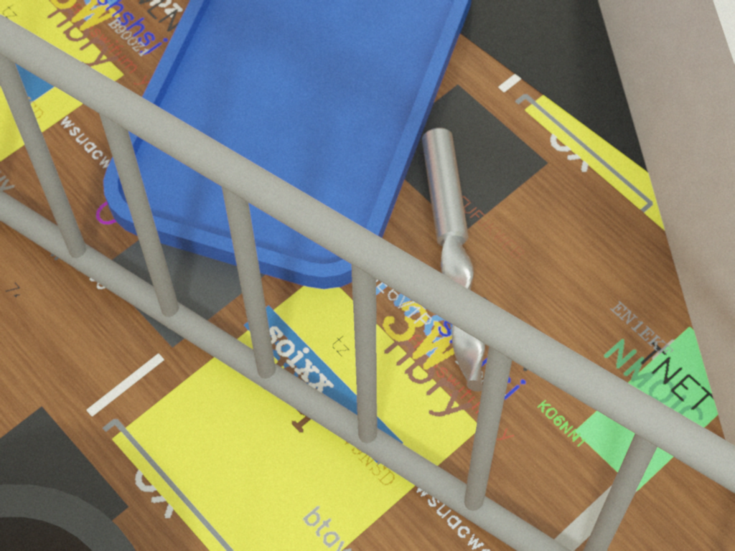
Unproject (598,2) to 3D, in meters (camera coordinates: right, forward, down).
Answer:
(0.102, 0.621, -0.120)

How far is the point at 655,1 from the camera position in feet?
1.761

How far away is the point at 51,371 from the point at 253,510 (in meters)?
0.097

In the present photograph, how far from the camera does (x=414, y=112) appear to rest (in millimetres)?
583

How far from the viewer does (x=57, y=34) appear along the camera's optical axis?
0.617 metres

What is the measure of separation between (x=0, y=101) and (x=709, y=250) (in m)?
0.301

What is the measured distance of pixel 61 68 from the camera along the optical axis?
415mm

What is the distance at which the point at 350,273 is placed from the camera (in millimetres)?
552

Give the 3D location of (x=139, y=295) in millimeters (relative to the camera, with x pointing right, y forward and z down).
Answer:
(-88, 544, 8)

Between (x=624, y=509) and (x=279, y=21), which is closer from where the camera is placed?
(x=624, y=509)

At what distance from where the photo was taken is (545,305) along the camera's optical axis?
1.816 ft

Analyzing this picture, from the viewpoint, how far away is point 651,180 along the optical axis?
0.578 m

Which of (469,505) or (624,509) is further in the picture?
(469,505)

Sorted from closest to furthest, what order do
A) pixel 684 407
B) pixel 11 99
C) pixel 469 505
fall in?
pixel 11 99 < pixel 469 505 < pixel 684 407

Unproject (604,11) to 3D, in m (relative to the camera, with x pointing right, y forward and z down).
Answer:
(0.103, 0.615, -0.115)

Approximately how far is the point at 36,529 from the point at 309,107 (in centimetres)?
21.4

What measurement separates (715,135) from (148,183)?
228mm

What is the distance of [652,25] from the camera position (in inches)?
21.45

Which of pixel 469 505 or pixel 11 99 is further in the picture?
pixel 469 505

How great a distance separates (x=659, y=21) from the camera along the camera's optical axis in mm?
536

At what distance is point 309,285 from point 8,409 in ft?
0.408

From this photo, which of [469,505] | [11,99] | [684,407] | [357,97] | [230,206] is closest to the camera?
[230,206]

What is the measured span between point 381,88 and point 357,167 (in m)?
0.041
